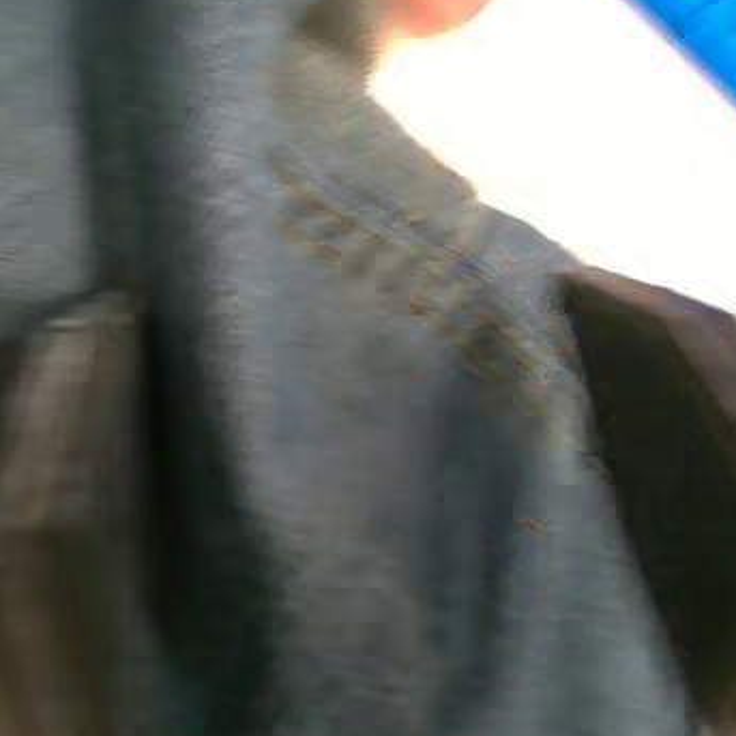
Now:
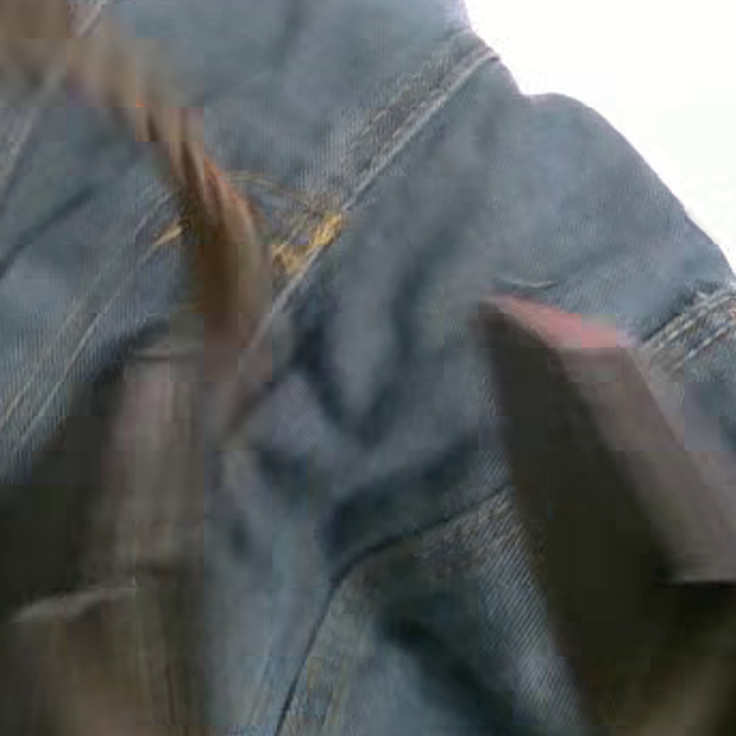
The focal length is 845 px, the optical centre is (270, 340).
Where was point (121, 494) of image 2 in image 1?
on the gripper
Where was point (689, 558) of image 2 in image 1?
on the gripper
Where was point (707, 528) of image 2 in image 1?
on the gripper
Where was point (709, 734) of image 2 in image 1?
on the gripper
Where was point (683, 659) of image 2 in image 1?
on the gripper
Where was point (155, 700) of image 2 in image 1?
on the gripper
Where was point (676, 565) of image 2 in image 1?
on the gripper
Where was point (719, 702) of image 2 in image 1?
on the gripper
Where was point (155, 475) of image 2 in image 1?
on the gripper
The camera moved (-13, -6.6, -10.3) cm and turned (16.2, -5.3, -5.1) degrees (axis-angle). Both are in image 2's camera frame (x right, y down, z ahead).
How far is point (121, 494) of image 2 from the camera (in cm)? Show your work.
Same point in image 1: it moves with the camera, so can't triangulate
Depth by eye ≈ 6.7 cm
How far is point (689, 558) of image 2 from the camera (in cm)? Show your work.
Same point in image 1: it moves with the camera, so can't triangulate
Depth by eye ≈ 6.2 cm
